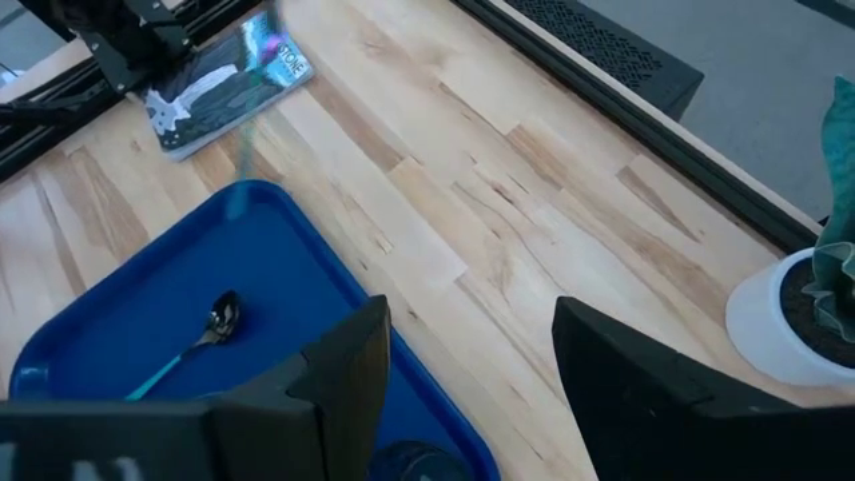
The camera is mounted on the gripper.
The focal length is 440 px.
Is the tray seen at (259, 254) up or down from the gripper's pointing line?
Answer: Down.
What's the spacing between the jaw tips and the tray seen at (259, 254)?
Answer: About 43.4 cm.
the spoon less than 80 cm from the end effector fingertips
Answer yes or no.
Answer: Yes.
